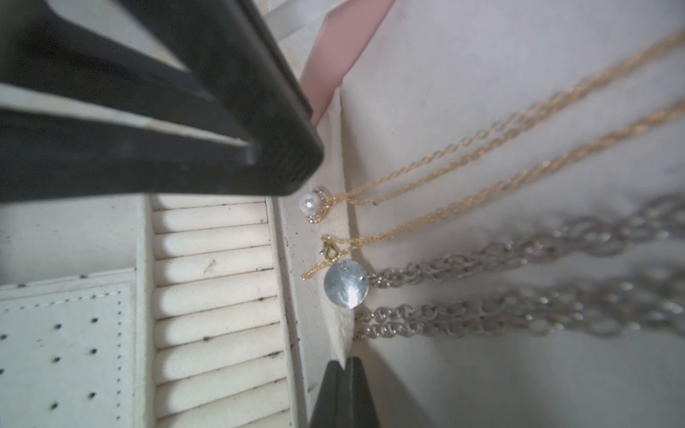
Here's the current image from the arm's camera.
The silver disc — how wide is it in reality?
Roughly 1.9 cm.
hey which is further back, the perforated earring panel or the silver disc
The perforated earring panel is farther.
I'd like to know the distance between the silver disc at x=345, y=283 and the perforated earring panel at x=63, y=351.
Looks like 19.8 cm.
